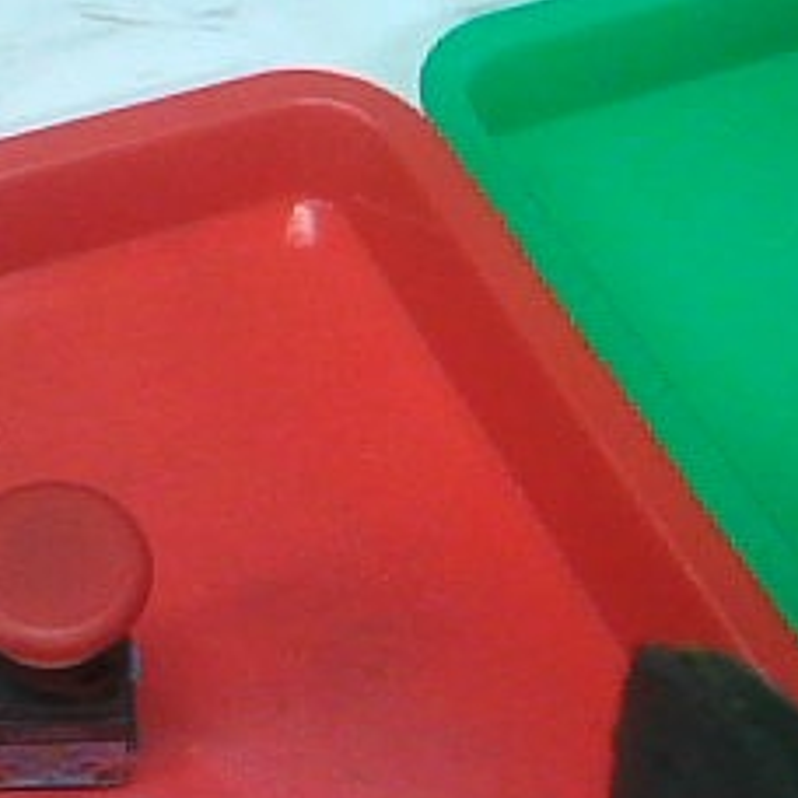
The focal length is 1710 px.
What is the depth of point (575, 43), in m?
0.505
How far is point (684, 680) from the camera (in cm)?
10.1
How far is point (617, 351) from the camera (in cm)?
43.3
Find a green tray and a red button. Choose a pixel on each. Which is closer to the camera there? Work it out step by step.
Green tray: pixel (775, 155), depth ≈ 51.8 cm
Red button: pixel (54, 565), depth ≈ 32.3 cm
Comparison: 32.3 < 51.8
Answer: red button
